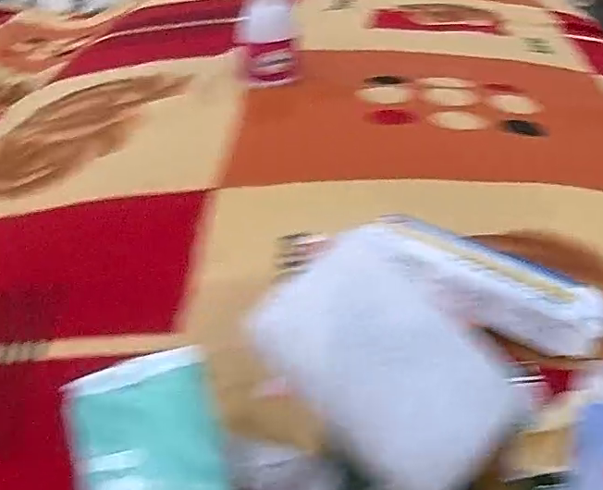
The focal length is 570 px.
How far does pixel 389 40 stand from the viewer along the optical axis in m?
0.584

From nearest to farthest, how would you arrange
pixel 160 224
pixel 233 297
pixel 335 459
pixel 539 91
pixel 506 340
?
pixel 335 459
pixel 506 340
pixel 233 297
pixel 160 224
pixel 539 91

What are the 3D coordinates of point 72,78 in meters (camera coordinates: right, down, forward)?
(-0.255, -0.189, 0.571)

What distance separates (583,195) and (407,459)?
0.865 feet

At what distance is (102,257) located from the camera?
0.326 metres

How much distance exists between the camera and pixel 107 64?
588mm

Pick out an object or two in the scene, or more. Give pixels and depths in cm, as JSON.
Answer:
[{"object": "white foam block", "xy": [391, 372], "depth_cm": 17.7}, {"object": "patterned blanket", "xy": [431, 169], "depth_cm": 37.4}, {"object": "teal tissue pack", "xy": [151, 464], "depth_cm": 18.0}, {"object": "red label", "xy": [268, 26], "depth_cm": 46.7}]

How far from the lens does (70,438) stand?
9.09 inches

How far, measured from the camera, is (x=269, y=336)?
0.591 feet

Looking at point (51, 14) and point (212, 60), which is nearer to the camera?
point (212, 60)

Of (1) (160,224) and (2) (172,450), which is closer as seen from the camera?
(2) (172,450)

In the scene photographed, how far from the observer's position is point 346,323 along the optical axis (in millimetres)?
182

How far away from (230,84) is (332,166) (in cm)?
16.9

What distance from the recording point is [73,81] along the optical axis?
0.560 meters

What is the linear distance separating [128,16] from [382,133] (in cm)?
52.5

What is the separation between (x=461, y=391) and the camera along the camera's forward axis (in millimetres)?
176

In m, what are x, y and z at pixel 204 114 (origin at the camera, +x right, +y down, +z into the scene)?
(-0.081, -0.107, 0.453)

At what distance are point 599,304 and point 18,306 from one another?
0.312 metres
